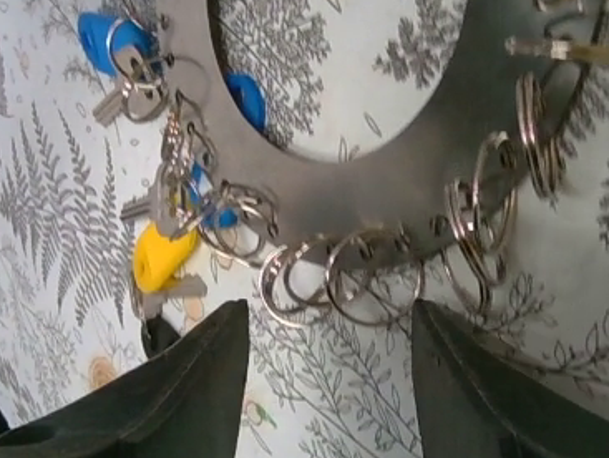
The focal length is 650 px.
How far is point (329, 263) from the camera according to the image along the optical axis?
6.61 inches

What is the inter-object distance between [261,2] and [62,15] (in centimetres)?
12.8

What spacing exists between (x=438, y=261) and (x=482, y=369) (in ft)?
0.16

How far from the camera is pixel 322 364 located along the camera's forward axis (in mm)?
182

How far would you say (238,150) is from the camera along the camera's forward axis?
19.2 centimetres

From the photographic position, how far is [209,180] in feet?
0.67

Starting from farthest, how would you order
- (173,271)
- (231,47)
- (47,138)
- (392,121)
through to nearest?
(47,138), (173,271), (231,47), (392,121)

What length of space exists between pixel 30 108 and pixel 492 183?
0.813 feet

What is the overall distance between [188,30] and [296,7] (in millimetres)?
48

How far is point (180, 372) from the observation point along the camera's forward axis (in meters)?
0.10

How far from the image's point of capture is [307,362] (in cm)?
18.7

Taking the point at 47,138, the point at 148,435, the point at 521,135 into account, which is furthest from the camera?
the point at 47,138

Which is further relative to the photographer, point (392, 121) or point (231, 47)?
point (231, 47)

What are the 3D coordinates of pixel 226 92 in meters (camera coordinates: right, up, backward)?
(-0.023, 0.040, -0.192)

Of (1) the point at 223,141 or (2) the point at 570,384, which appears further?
(1) the point at 223,141

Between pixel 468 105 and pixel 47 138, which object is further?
pixel 47 138

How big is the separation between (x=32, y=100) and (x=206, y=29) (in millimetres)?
148

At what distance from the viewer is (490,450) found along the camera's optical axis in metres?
0.07

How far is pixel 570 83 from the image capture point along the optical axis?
0.12 metres

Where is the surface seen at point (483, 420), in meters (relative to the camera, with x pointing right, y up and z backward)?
(0.022, -0.024, -0.080)

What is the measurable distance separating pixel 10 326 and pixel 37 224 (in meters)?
0.09

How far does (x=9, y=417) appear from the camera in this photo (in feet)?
1.38

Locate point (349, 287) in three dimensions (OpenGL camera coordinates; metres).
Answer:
(0.012, -0.015, -0.170)
